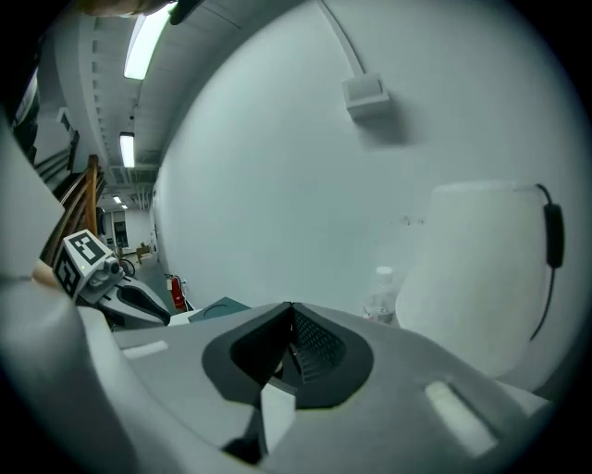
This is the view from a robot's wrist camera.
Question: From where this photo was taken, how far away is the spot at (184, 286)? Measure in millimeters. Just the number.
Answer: 1315

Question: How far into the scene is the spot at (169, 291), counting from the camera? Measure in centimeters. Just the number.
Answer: 134.9

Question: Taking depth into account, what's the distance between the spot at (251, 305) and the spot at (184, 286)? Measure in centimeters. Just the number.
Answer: 136.5

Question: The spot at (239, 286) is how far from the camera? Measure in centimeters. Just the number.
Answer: 57.9

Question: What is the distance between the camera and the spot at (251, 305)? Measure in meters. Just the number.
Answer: 0.544

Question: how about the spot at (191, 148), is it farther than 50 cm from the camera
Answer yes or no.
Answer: yes

